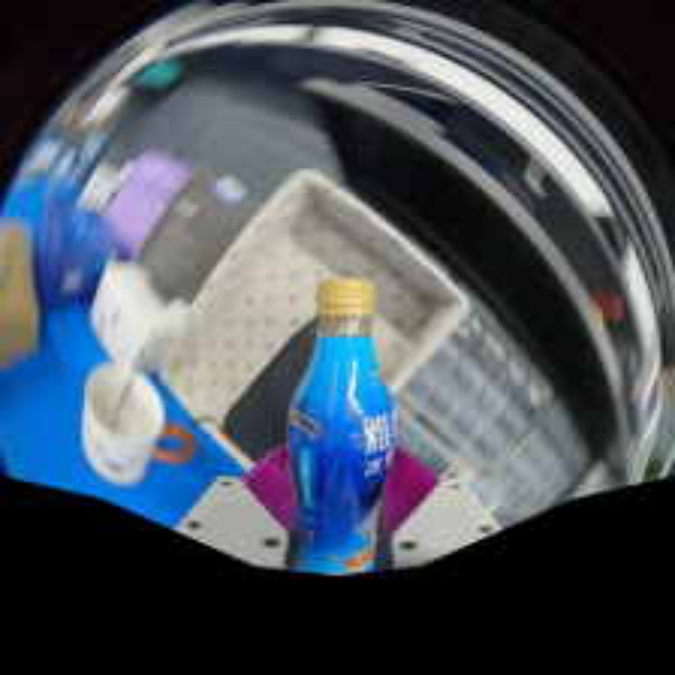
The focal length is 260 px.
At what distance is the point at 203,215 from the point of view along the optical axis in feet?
1.044

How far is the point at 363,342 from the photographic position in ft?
0.353

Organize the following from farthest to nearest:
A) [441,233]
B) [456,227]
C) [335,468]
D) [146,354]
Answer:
[441,233] > [456,227] > [146,354] > [335,468]

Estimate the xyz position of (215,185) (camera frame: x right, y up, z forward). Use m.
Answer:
(-0.181, 0.220, 0.306)

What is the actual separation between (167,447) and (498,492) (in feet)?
1.837

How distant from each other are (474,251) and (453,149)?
0.668 feet

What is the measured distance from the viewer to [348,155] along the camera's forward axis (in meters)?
0.393

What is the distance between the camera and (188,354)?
0.349 meters

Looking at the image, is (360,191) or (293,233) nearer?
(293,233)

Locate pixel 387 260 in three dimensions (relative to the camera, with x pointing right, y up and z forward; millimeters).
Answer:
(62, 97, 328)

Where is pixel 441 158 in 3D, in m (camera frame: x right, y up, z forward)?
(0.102, 0.177, 0.203)

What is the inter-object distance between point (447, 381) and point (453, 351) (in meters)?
0.046

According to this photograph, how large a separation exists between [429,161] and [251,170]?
48.7cm

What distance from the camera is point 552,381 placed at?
1.508ft

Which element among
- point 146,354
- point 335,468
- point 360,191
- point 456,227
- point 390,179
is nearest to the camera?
point 335,468

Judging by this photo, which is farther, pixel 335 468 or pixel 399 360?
pixel 399 360

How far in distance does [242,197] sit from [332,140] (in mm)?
174

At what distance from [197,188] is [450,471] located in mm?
571

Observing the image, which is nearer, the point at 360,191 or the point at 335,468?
the point at 335,468

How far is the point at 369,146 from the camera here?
0.983 feet

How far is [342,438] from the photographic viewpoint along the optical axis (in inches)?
3.78

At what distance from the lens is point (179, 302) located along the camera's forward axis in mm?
352

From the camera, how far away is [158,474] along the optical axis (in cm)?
20.2
